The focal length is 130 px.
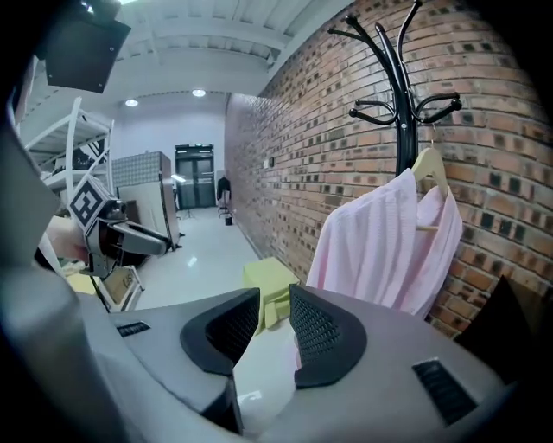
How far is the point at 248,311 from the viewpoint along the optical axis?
8.3cm

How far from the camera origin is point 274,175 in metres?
1.51

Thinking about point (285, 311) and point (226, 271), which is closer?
point (285, 311)

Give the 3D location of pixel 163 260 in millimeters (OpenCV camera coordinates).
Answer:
(-2064, 775, 2045)

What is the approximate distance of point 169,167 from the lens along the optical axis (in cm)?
237.1

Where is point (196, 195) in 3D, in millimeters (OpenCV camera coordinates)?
(-3044, -1028, 4901)

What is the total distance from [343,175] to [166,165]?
3019mm

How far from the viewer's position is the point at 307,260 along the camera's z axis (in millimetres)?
1134

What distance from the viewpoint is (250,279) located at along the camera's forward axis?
1277 millimetres

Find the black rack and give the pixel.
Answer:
[399, 77]

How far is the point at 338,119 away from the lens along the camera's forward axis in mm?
638

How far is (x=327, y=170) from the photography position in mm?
801

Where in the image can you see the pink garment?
(389,242)

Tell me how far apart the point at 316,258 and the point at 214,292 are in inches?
72.30

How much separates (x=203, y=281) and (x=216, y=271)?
30.2cm

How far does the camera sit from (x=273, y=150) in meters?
1.45

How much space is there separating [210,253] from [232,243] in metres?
0.59

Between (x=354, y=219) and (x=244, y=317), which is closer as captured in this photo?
(x=244, y=317)

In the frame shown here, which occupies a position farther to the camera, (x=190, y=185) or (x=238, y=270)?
(x=190, y=185)
